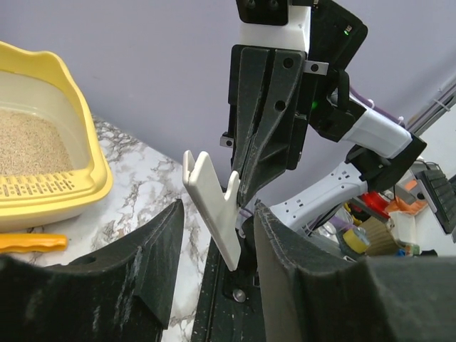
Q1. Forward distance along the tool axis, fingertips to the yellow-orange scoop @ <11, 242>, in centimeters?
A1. 9.3 centimetres.

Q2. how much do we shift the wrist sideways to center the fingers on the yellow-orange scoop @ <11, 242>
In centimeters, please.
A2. Left 29.7 centimetres.

